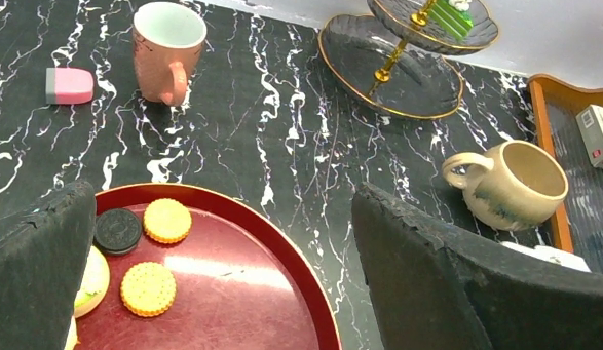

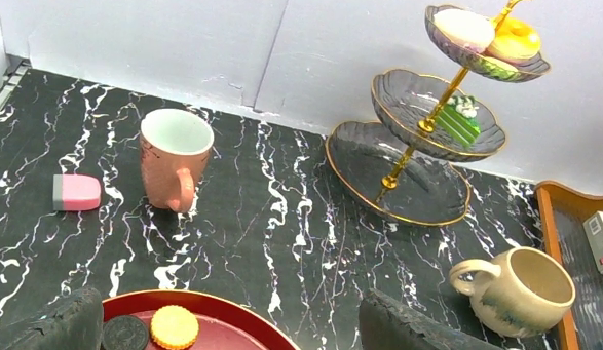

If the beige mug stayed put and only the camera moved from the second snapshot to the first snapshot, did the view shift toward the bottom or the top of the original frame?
The bottom
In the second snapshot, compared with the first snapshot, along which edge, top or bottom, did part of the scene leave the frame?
Bottom
